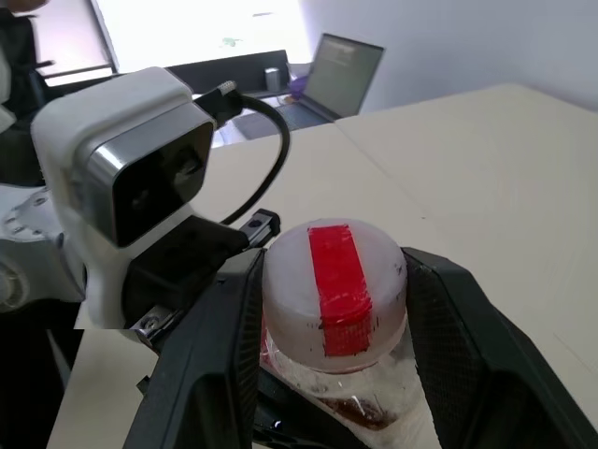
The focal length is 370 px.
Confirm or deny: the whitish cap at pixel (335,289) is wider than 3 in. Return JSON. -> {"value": false}
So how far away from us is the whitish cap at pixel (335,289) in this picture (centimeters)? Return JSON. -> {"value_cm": 8.3}
